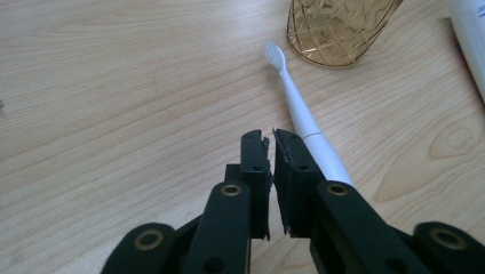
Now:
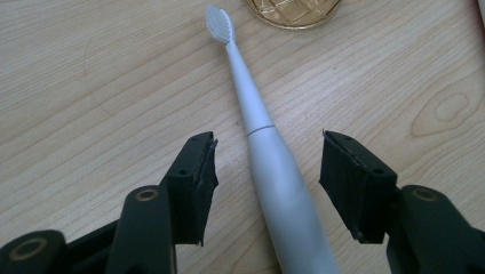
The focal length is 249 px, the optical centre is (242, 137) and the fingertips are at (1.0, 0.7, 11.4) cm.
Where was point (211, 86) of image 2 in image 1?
[262, 103]
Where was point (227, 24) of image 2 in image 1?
[281, 56]
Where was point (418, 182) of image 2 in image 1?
[440, 195]
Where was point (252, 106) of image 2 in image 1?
[304, 117]
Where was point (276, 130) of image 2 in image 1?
[324, 137]
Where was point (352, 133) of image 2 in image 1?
[382, 150]
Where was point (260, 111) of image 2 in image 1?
[311, 121]
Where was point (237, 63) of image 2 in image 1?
[290, 85]
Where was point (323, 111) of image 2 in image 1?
[356, 131]
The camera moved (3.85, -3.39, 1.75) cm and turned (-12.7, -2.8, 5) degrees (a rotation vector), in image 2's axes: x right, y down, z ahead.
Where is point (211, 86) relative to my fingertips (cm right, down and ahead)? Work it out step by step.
In image 1: (262, 103)
Lens distortion: small
Without the rotation = (262, 103) rotated by (12.7, 2.8, -5) degrees = (270, 41)
Disparity in x = 270 - 211 = 59 px
Pixels from centre = 270 - 242 = 28 px
Depth = (focal length * move right - pixels from centre * move ahead) / disparity = (249 * 3.85 - 28 * 1.75) / 59 = (958.65 - 49) / 59 = 909.65 / 59 = 15.4 cm
Right of the camera = (x - centre x) * depth / focal length = (211 - 242) * 15.4 / 249 = -1.9 cm
Down from the camera = (y - centre y) * depth / focal length = (86 - 137) * 15.4 / 249 = -3.2 cm
Offset = (right, down, depth) - fingertips = (-1.9, -3.2, 15.4) - (1.0, 0.7, 11.4) = (-2.9, -3.9, 4.0) cm
Would the fingertips close on that exact spot? no
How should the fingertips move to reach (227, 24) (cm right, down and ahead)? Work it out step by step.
In image 1: (281, 56)
Lens distortion: small
Without the rotation = (281, 56) rotated by (12.7, 2.8, -5) degrees = (288, -16)
Disparity in x = 288 - 227 = 61 px
Pixels from centre = 288 - 242 = 46 px
Depth = (focal length * move right - pixels from centre * move ahead) / disparity = (249 * 3.85 - 46 * 1.75) / 61 = (958.65 - 80.5) / 61 = 878.15 / 61 = 14.4 cm
Right of the camera = (x - centre x) * depth / focal length = (227 - 242) * 14.4 / 249 = -0.9 cm
Down from the camera = (y - centre y) * depth / focal length = (24 - 137) * 14.4 / 249 = -6.5 cm
Offset = (right, down, depth) - fingertips = (-0.9, -6.5, 14.4) - (1.0, 0.7, 11.4) = (-1.9, -7.2, 3.0) cm
Would the fingertips close on that exact spot? no
